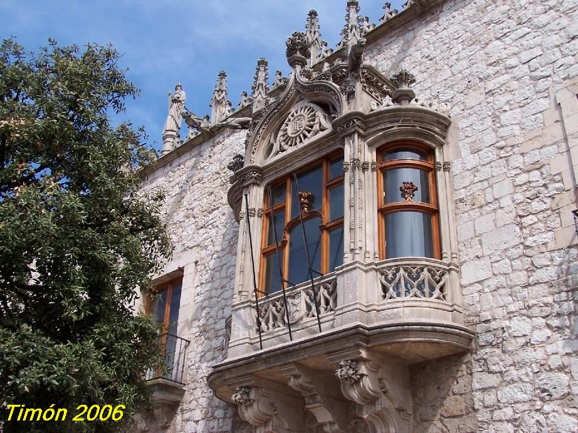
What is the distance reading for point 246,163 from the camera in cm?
1133

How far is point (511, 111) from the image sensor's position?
938 centimetres

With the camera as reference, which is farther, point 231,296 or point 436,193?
point 231,296

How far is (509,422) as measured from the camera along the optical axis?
7.49m

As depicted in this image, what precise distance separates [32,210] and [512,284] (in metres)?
5.82

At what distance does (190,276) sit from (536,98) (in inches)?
289

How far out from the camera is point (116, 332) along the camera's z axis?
27.9ft

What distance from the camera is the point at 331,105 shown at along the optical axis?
10578mm

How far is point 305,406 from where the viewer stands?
9000 mm

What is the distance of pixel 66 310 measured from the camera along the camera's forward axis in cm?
787

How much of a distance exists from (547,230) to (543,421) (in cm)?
228

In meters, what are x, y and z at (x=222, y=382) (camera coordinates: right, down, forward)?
(-0.96, 2.38, 9.59)

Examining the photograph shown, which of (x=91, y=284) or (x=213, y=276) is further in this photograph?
(x=213, y=276)

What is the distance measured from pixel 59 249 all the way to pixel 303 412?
4143mm

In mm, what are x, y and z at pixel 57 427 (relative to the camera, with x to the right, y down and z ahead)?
(-2657, 2423, 7688)

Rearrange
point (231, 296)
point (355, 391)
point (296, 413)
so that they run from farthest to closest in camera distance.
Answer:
point (231, 296) > point (296, 413) > point (355, 391)

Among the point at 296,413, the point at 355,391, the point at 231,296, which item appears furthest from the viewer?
the point at 231,296

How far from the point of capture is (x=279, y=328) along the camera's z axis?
9148mm

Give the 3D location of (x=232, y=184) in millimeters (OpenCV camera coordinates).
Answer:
(-1032, -581, 12156)

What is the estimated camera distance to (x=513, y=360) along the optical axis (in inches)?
306

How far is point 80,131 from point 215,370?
3.86 m

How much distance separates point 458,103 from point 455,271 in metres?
2.93
